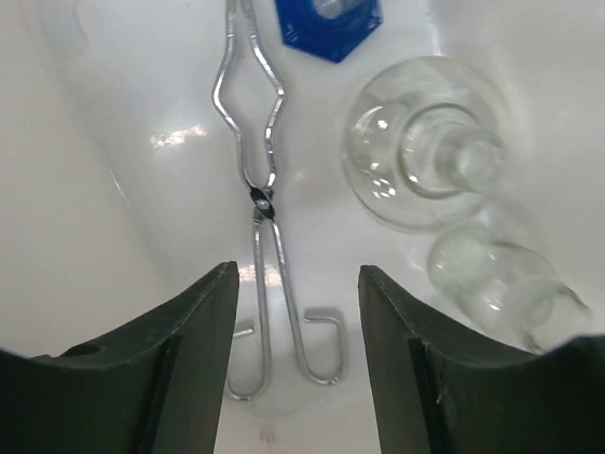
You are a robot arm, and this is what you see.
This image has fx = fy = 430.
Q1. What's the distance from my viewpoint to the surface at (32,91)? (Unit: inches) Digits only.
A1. 8.0

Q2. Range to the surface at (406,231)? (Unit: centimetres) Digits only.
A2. 24.5

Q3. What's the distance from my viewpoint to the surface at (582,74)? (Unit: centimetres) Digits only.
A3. 14.8

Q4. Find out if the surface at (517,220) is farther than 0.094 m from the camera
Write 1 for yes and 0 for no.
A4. 1

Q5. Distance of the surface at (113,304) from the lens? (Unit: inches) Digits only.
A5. 9.3

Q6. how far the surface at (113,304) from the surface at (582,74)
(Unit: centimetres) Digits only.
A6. 24.3

